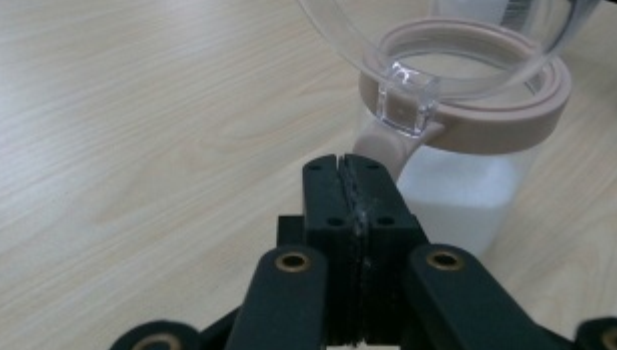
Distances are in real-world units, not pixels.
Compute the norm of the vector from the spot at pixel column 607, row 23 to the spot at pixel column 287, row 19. 12.0 inches.
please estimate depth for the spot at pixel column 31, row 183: 9.4 inches.
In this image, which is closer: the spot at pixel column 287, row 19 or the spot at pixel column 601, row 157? The spot at pixel column 601, row 157.
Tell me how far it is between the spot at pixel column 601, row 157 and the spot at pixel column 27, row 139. 14.1 inches.
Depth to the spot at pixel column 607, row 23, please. 16.0 inches.
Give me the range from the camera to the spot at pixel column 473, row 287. 2.6 inches.
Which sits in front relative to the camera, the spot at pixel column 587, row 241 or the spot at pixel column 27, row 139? The spot at pixel column 587, row 241.
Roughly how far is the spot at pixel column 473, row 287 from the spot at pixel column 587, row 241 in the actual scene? 7.7 inches.
